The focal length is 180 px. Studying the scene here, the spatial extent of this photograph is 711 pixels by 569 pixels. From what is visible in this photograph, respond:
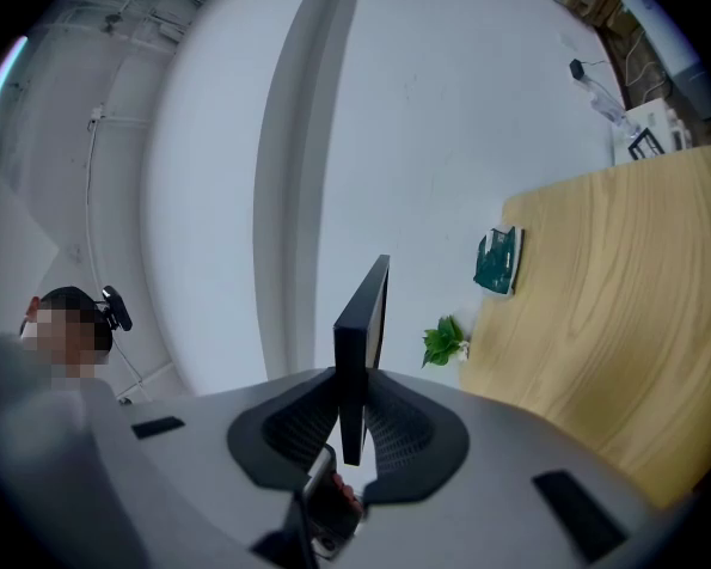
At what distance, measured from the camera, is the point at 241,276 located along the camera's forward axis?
0.60 metres

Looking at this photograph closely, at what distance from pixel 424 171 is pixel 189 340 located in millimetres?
1690

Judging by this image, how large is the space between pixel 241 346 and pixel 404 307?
731mm

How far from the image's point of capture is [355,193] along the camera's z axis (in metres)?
0.56

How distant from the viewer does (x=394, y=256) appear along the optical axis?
0.58m

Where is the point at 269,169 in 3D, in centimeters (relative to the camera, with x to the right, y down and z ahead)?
(-28.8, -38.9, 51.0)

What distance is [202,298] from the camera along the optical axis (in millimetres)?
756

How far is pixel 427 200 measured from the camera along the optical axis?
0.50 metres

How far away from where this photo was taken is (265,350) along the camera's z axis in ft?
2.32

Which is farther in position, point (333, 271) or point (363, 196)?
point (333, 271)

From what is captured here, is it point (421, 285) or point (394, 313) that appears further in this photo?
point (394, 313)

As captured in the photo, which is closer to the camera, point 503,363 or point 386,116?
point 503,363

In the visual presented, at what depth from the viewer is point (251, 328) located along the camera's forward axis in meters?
0.66

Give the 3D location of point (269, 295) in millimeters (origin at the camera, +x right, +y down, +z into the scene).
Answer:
(-343, 46, 676)

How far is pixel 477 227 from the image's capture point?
1.556 feet

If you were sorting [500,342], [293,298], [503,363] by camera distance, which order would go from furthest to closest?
1. [293,298]
2. [500,342]
3. [503,363]

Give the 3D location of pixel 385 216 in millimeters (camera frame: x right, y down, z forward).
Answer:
(96, -216, 553)

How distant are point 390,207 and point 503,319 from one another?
1.499 feet

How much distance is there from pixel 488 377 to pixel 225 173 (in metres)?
1.06

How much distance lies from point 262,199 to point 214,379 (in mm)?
1321

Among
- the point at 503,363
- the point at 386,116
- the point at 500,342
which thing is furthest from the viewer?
the point at 386,116

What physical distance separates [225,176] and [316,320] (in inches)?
26.67

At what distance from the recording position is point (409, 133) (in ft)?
1.48
